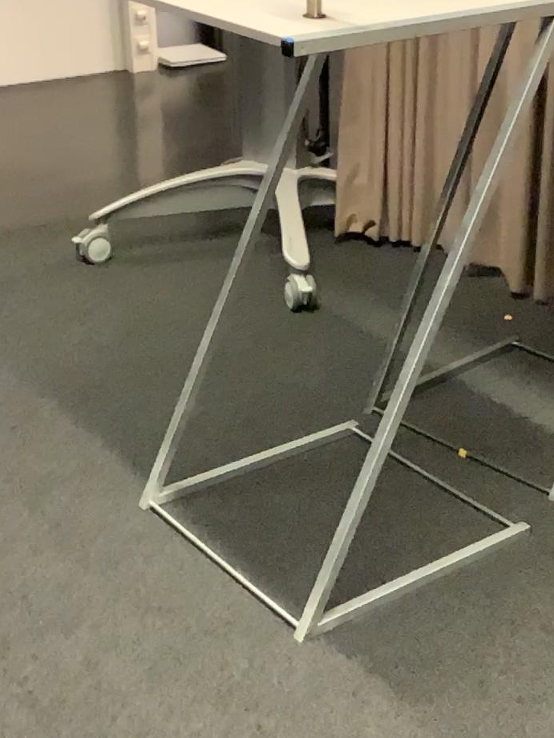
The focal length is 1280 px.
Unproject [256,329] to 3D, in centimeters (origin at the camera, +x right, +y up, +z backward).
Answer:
(-6, 11, -361)

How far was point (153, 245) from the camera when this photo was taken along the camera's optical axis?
424 cm

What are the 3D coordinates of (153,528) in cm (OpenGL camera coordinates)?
(-26, -33, -271)

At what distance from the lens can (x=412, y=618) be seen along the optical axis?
2410 millimetres

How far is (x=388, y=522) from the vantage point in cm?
270

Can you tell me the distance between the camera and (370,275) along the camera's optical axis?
4.05 meters

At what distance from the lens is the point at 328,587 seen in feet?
8.14

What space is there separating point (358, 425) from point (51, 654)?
874 millimetres

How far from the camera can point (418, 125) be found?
155 inches

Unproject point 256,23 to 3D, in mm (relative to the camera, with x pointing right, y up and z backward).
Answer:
(-33, 551, -2043)

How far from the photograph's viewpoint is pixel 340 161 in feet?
13.8

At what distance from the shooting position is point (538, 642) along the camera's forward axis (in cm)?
234

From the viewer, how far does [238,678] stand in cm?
227
